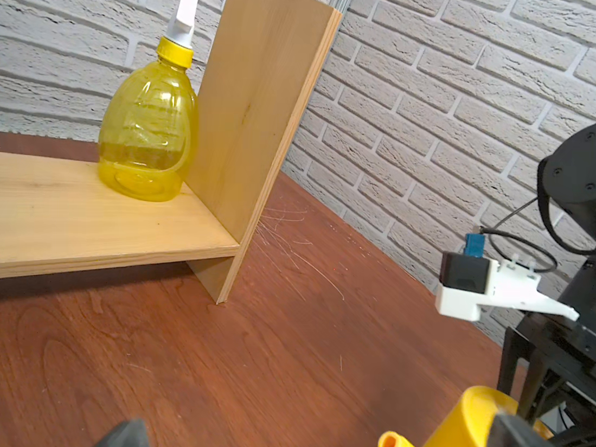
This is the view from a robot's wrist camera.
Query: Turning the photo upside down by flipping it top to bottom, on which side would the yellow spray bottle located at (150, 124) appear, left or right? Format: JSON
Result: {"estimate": "left"}
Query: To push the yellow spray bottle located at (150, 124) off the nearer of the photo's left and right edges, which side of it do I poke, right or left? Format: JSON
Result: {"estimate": "right"}
